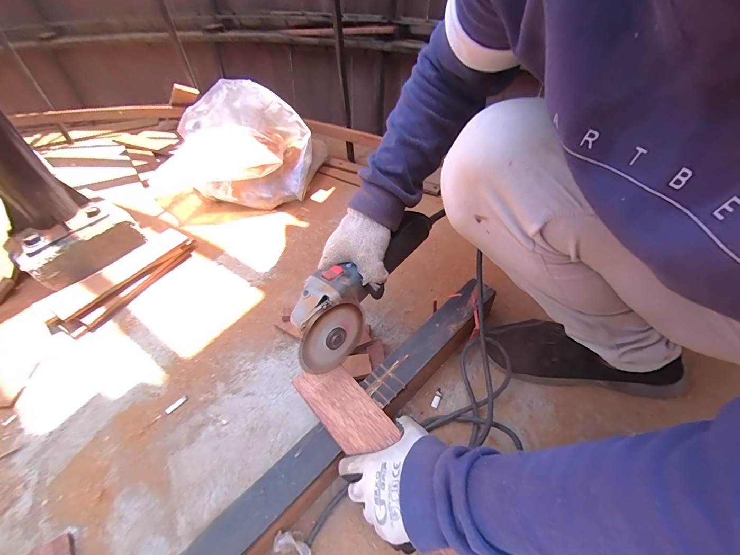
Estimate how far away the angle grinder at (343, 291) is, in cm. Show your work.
Edge pixels: (411, 211), (306, 372)
Real size ≈ 27.6 cm
Size in pixels = √((411 - 306)² + (372 - 211)²) = 192 px
Focal length ≈ 340 px
Distance from the camera = focal length · real size / size in pixels = 340 · 27.6 / 192 = 48.9 cm
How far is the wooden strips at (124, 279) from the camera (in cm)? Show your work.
Edge pixels: (47, 327), (194, 240)
Real size ≈ 34.1 cm
Size in pixels = √((194 - 47)² + (327 - 240)²) = 171 px
Distance from the camera = focal length · real size / size in pixels = 340 · 34.1 / 171 = 67.8 cm
